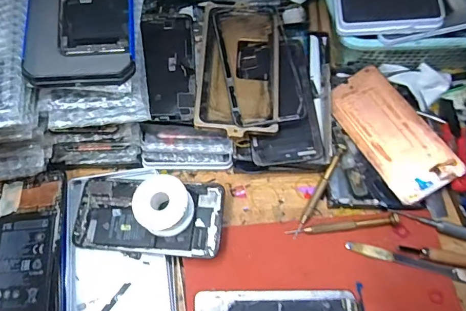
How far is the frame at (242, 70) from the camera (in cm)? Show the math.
Endpoints: (242, 7), (235, 138)
Actual size ≈ 14.3 cm
Size in pixels = sqrt((242 - 235)^2 + (138 - 7)^2) = 131 px
Focal length ≈ 400 px
Distance from the camera = focal length * actual size / size in pixels = 400 * 14.3 / 131 = 43.7 cm
